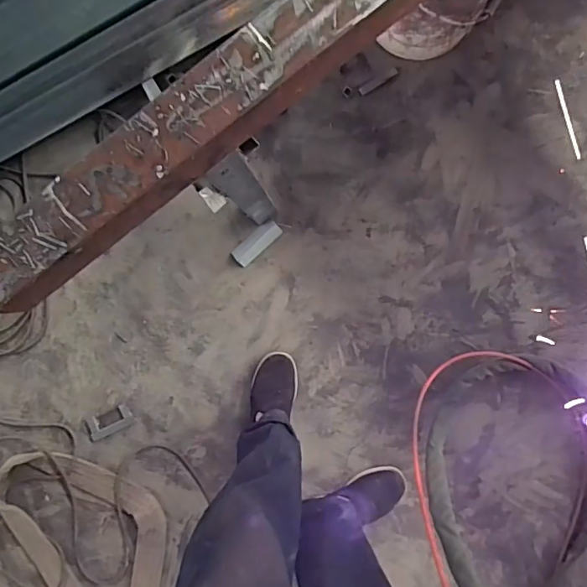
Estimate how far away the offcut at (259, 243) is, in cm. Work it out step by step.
Edges: (235, 261), (276, 223)
True size ≈ 13.8 cm
Size in pixels = √((276 − 235)² + (261 − 223)²) = 56 px
Focal length ≈ 490 px
Distance = focal length × true size / size in pixels = 490 × 13.8 / 56 = 120.8 cm
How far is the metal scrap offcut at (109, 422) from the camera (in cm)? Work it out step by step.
Edges: (87, 432), (131, 412)
True size ≈ 12.2 cm
Size in pixels = √((131 − 87)² + (432 − 412)²) = 48 px
Distance = focal length × true size / size in pixels = 490 × 12.2 / 48 = 124.5 cm
